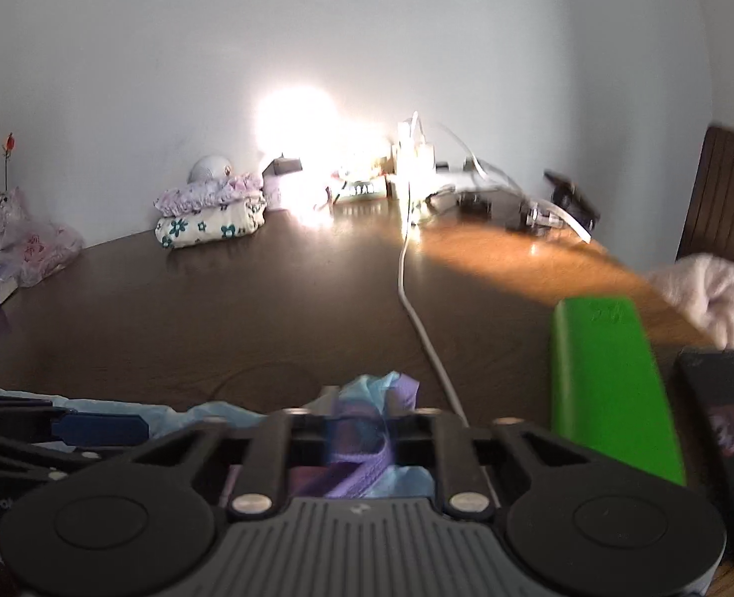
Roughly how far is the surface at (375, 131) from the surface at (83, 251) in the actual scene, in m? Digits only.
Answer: 0.758
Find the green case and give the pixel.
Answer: (608, 391)
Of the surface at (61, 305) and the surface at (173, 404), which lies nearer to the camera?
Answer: surface at (173, 404)
